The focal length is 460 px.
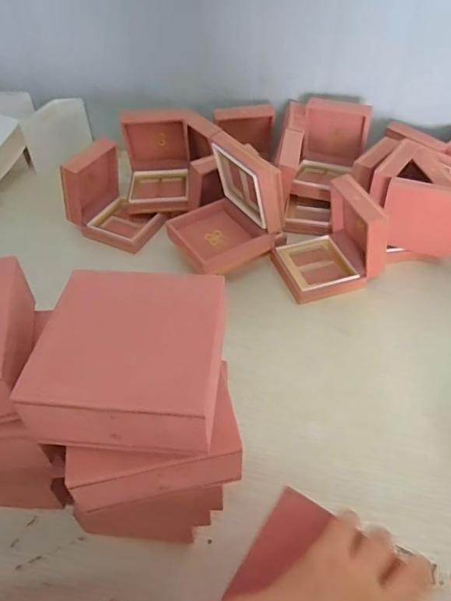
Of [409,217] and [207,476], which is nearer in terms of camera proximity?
[207,476]

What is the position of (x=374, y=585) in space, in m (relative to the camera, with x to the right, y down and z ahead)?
(0.079, 0.152, 0.246)

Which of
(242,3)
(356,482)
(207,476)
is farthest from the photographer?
(242,3)

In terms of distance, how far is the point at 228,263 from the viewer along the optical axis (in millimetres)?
503

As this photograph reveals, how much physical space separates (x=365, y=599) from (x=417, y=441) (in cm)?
23.0

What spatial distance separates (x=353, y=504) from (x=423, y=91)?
1.854ft

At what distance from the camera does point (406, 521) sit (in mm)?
381

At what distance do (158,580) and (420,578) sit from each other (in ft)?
0.635

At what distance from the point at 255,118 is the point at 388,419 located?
0.464m

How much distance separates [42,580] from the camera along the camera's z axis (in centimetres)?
35.2

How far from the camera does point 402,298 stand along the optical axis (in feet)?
1.816

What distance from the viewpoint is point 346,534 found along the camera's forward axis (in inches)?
10.54

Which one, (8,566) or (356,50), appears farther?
(356,50)

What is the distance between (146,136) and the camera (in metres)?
0.645

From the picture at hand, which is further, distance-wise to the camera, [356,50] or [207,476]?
[356,50]

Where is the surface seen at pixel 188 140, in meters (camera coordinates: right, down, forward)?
(-0.054, -0.234, 0.662)

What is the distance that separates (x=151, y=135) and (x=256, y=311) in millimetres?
310

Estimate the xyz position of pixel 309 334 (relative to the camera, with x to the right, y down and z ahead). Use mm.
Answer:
(96, 39, 521)

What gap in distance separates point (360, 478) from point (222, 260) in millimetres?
253

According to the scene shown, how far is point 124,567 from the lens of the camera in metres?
0.357

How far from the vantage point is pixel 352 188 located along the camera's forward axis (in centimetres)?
53.1

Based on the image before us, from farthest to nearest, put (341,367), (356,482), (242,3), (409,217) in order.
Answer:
1. (242,3)
2. (409,217)
3. (341,367)
4. (356,482)

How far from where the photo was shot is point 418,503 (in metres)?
0.392
